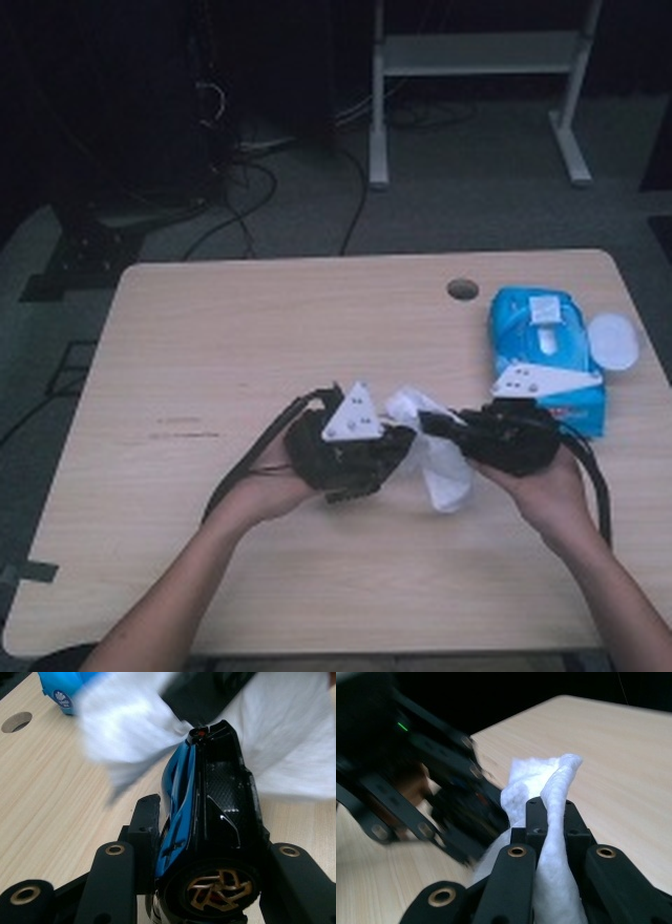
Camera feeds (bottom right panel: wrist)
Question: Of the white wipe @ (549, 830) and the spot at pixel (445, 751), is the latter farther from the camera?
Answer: yes

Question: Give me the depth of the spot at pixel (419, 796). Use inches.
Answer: approximately 7.4in

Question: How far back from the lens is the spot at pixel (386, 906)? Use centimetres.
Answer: approximately 24.4cm

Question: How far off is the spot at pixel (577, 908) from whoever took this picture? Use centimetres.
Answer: approximately 6.5cm

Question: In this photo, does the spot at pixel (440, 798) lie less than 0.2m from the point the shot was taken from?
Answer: yes

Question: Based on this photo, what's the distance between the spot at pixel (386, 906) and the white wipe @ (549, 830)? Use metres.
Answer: approximately 0.236m

